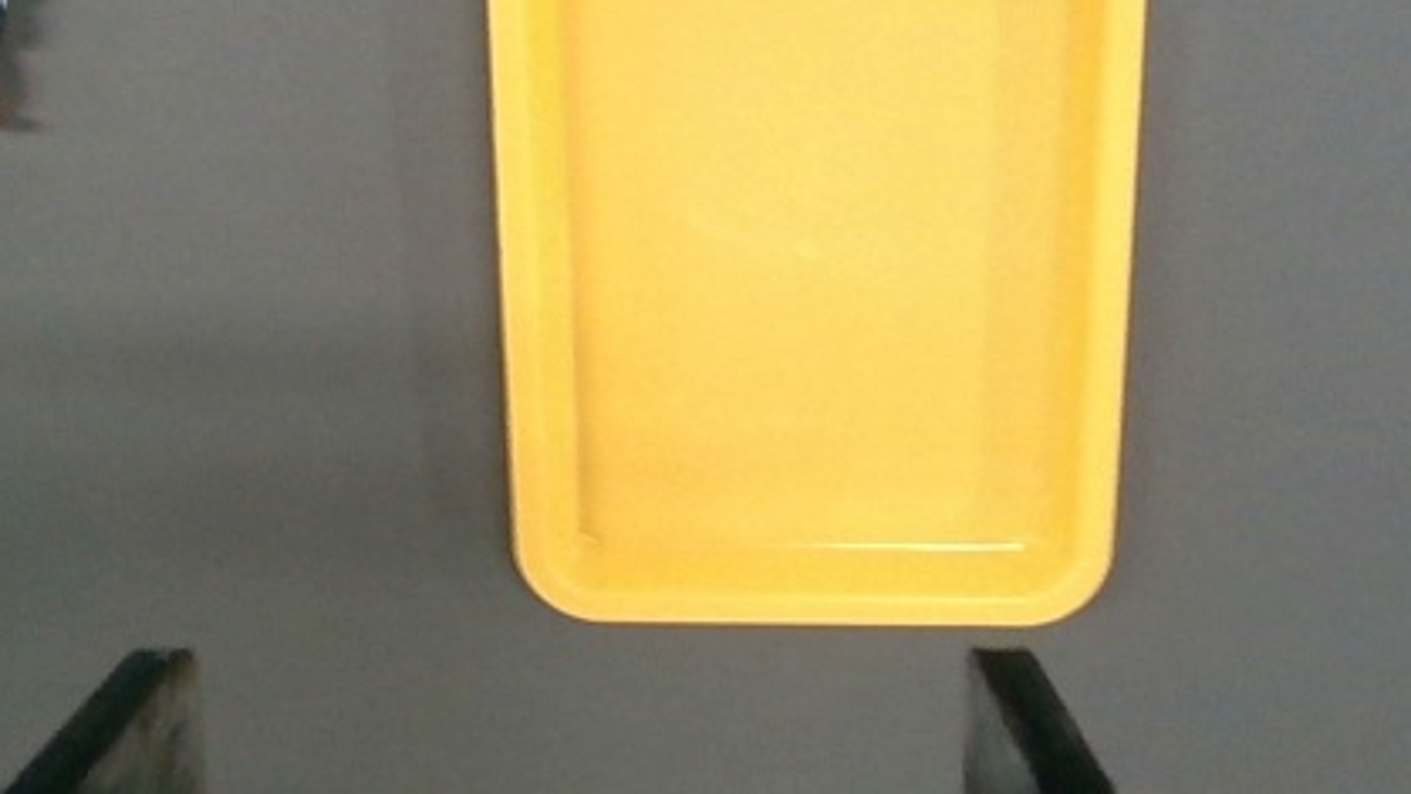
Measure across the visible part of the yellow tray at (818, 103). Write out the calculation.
Actual size ≈ 26.5 cm
Edge pixels: (501, 241), (1129, 241)
Size in pixels = 1129 − 501 = 628 px
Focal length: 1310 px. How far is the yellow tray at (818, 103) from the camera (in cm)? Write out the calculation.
Depth = focal length × actual size / size in pixels = 1310 × 26.5 / 628 = 55.3 cm
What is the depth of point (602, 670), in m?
0.642
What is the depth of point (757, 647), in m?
0.633
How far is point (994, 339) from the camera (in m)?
0.588
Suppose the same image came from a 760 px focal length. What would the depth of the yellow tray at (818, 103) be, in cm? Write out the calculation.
Depth = focal length × actual size / size in pixels = 760 × 26.5 / 628 = 32.1 cm
